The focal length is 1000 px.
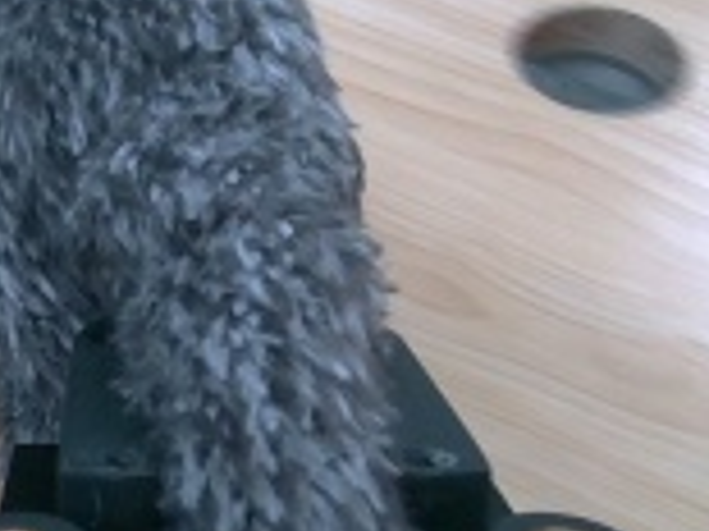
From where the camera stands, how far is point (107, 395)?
0.087 m

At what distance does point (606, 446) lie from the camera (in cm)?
23.6

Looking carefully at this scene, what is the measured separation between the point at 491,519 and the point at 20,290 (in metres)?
0.052

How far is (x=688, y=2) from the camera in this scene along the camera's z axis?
13.46 inches

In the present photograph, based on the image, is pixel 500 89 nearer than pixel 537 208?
No

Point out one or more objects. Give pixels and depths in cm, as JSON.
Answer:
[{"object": "grey sleeve", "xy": [139, 240], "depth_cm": 9.0}]

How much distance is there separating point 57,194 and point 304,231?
28mm

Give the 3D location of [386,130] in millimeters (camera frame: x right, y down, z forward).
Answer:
(8, -38, 296)

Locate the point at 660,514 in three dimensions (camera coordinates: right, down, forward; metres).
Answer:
(0.064, 0.054, 0.227)

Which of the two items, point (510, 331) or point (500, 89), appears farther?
point (500, 89)

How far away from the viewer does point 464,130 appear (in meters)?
0.298

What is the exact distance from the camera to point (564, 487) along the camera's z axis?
9.00 inches

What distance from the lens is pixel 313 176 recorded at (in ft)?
0.300

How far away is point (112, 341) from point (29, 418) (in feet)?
0.052

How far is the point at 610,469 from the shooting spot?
23.3cm

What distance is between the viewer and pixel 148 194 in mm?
92

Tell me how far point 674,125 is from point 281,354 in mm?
247

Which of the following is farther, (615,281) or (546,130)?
(546,130)
